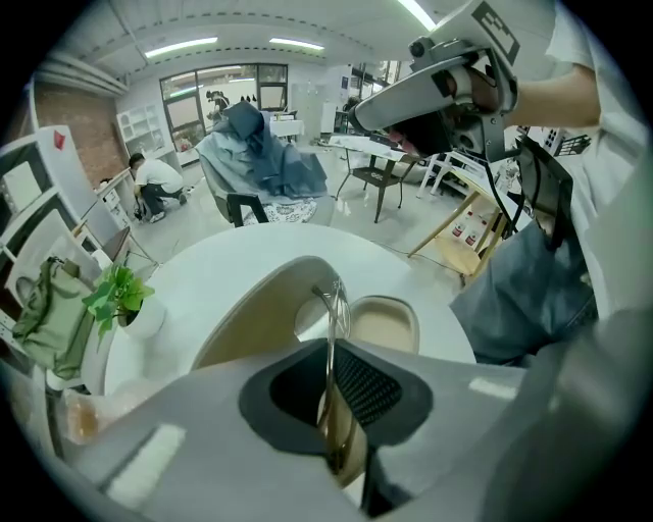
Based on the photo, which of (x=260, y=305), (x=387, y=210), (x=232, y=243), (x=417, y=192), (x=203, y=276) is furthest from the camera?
(x=417, y=192)

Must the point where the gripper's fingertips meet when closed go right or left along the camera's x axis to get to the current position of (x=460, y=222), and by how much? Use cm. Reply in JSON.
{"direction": "right", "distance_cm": 93.7}

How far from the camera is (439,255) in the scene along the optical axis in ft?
3.904

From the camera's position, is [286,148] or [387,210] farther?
[387,210]

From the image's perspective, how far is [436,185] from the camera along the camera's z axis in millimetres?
1907

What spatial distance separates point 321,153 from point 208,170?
11.102 feet

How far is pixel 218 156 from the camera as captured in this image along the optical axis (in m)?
0.463

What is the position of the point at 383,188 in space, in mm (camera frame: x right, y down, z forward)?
(468, -640, 1213)

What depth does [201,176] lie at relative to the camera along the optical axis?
2.113 meters

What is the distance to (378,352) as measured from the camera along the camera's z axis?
0.080 meters

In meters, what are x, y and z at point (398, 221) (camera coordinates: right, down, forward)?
(0.732, -0.426, 1.512)

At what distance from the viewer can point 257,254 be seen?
20.9 centimetres

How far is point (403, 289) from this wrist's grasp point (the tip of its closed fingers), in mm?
118

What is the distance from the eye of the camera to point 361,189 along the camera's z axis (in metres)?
1.933

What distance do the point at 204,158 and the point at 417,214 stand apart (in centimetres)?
196.6

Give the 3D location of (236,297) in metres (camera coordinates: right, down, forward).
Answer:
(-0.111, 0.042, 0.166)

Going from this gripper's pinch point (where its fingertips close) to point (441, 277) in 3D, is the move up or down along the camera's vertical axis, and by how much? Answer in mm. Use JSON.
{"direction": "down", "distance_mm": 69}

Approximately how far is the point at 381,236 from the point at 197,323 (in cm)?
138.6

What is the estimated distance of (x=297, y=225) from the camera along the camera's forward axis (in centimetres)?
25.2

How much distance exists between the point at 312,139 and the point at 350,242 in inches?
208.13

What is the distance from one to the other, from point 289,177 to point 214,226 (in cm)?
106.3

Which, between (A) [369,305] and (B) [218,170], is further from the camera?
(B) [218,170]

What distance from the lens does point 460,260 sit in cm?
80.9

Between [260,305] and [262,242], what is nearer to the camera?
[260,305]

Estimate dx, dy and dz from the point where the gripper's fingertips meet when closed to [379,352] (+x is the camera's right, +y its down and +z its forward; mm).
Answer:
(21, -1, -29)

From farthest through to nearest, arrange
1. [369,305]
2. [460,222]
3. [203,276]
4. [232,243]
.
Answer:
[460,222] > [232,243] > [203,276] > [369,305]

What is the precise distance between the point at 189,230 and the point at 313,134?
14.888ft
